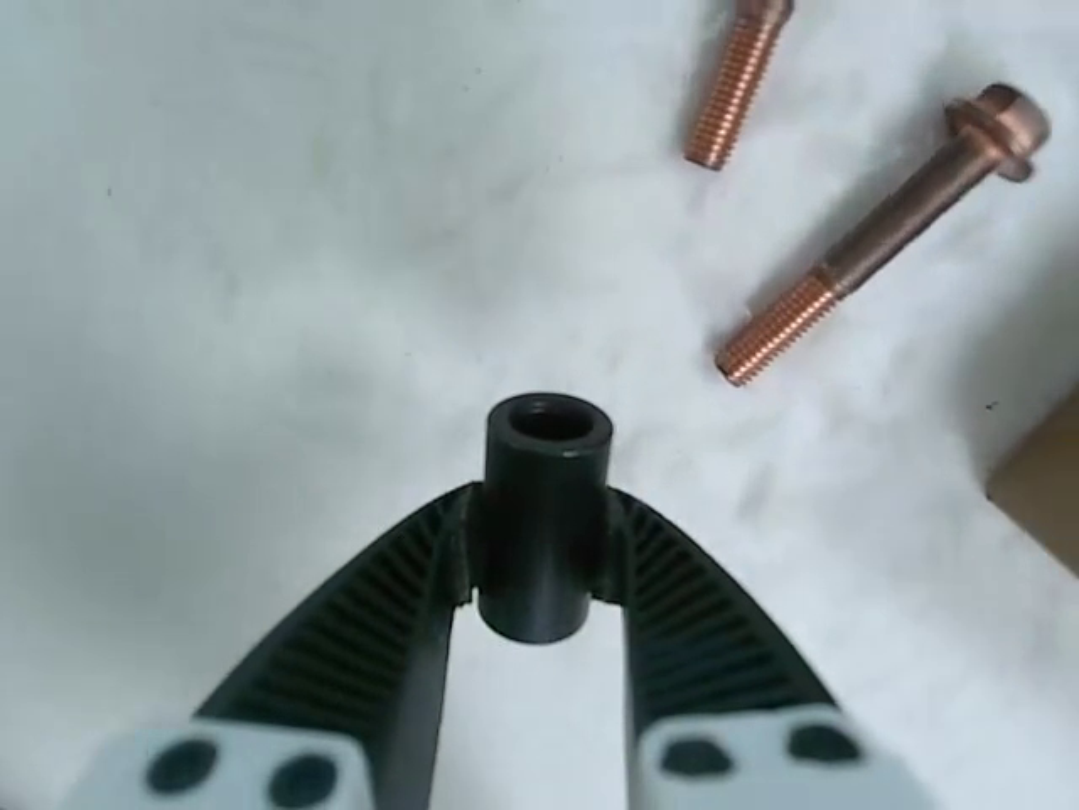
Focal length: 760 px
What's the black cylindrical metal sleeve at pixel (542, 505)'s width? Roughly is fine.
2 centimetres
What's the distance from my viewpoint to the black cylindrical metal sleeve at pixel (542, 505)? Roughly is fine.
12 centimetres
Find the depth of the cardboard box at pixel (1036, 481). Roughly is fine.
16 centimetres
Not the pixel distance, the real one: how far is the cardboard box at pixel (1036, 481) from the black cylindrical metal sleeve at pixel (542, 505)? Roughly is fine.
11 centimetres
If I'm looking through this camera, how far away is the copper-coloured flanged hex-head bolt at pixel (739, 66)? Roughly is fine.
14 centimetres
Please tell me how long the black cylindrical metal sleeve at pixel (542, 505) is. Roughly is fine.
4 centimetres
